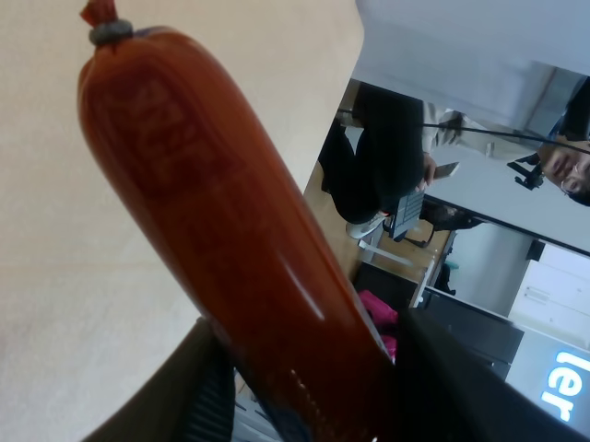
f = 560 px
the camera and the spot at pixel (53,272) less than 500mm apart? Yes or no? Yes
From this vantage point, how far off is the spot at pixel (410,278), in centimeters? 528.7
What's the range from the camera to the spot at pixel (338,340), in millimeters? 96
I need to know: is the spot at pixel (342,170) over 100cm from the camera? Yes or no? Yes
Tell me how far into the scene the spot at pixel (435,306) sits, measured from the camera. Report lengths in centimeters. 493.9
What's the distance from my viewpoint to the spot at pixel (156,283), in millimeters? 456
